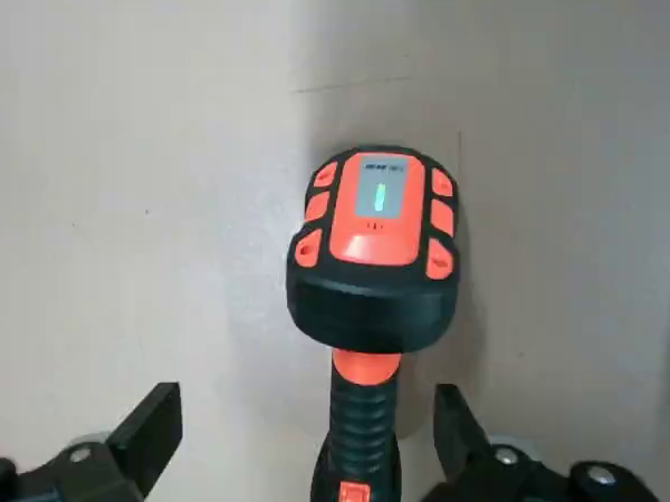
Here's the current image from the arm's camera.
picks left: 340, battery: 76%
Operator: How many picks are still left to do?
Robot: There are 340 picks left.
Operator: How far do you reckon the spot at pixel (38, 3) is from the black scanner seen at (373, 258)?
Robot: 234 mm
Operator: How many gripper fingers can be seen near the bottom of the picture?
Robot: There are two gripper fingers, one on each side.
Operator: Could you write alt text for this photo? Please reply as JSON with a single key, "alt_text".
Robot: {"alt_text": "A black and orange handheld device lying on a pale surface, with two dark gripper fingers at the lower edge of the view."}
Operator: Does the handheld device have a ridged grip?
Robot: Yes, its handle has a ridged grip.
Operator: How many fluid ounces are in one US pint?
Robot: One US pint is 16 US fluid ounces.
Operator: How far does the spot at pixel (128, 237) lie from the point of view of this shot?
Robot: 267 mm
